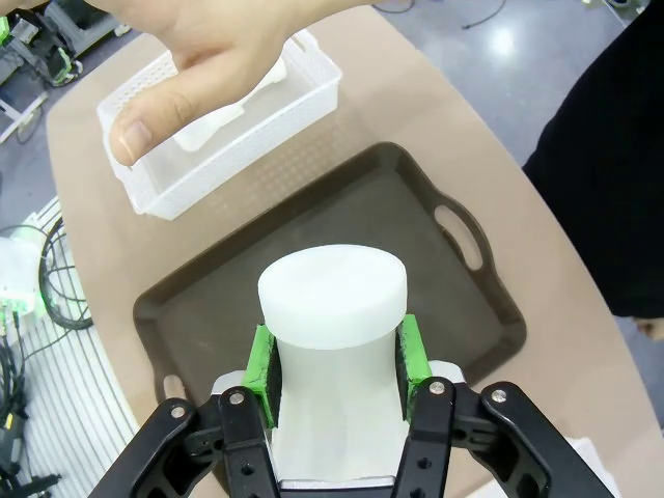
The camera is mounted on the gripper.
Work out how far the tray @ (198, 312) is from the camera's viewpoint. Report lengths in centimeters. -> Around 43.2 cm
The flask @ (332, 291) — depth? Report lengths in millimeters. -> Around 122 mm
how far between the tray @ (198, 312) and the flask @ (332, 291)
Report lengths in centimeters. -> Around 35.4 cm
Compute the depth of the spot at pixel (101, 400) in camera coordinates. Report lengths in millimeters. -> Around 573 mm
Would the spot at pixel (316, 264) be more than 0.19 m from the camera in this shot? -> No
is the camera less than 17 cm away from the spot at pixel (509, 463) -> Yes
